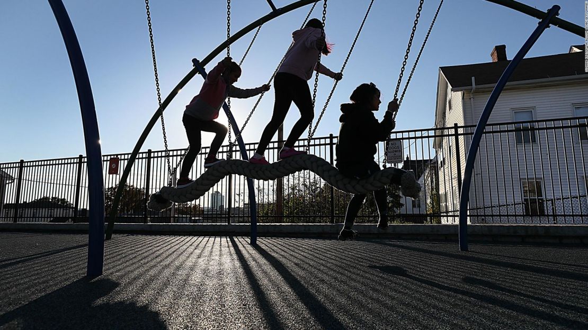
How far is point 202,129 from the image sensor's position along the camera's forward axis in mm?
4094

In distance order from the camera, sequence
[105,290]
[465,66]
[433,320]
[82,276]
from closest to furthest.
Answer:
[433,320] → [105,290] → [82,276] → [465,66]

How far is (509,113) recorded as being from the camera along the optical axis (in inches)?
515

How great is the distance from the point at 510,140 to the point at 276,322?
1269cm

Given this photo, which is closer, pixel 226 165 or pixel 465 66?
pixel 226 165

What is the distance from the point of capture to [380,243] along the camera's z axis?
5.55 m

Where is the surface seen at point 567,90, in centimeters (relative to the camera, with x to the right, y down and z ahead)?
(960, -263, 1280)

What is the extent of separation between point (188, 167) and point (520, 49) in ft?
13.3

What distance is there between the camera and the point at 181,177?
4.15 m

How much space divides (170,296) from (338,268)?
1543 mm

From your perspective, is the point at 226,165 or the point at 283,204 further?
the point at 283,204

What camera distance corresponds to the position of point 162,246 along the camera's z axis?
5156mm

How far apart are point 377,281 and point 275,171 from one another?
1.29 meters

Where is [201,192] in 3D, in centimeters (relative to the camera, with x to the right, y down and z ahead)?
(-98, 29, 384)

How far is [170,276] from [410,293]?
1.74 metres

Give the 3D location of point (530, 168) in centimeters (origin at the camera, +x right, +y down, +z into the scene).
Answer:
(594, 9, 916)

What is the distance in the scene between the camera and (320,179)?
8.00 m

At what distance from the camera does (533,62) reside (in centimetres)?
1491

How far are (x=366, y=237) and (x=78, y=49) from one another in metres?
5.34

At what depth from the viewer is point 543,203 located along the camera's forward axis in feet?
32.7

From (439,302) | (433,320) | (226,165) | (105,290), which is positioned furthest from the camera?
(226,165)

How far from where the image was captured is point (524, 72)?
14.0m

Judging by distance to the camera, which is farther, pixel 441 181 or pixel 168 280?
pixel 441 181
